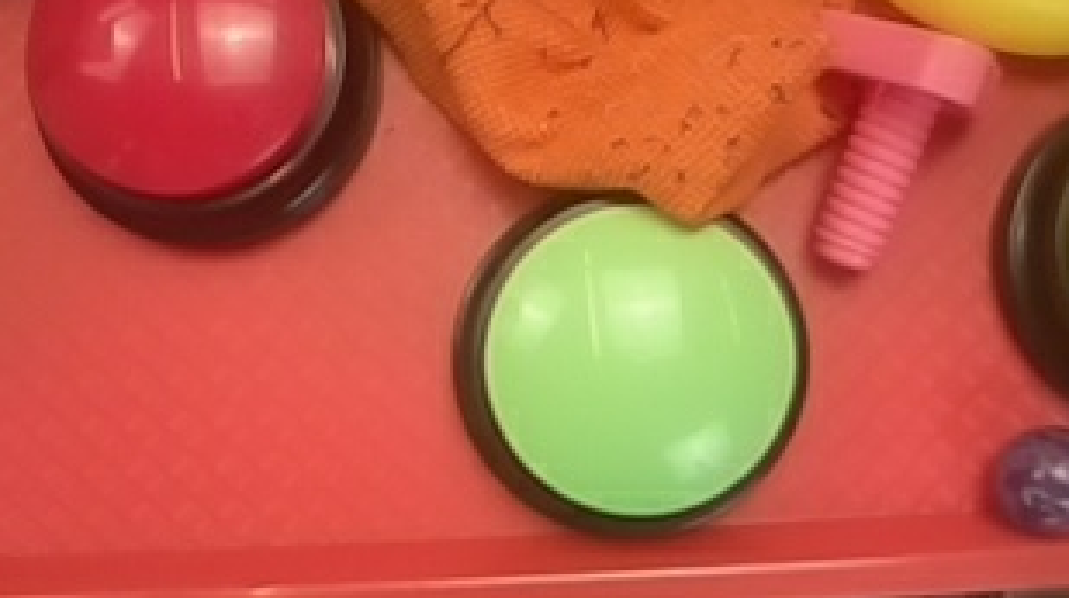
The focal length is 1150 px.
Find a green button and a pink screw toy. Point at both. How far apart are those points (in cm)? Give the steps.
Green button: pixel (634, 357), depth ≈ 25.5 cm
Pink screw toy: pixel (894, 133), depth ≈ 26.4 cm
Difference in the image plane ≈ 8.1 cm
Depth difference = 26.4 − 25.5 = 0.9 cm
Distance = √(difference in the image plane² + depth difference²) = √(8.1² + 0.9²) = 8.1 cm
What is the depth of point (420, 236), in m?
0.28
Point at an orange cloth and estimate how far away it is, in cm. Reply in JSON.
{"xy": [596, 29], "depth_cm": 26.6}
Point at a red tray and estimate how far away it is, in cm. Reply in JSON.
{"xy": [188, 509], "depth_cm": 28.1}
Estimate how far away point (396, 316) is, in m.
0.28
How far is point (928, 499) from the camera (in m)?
0.29
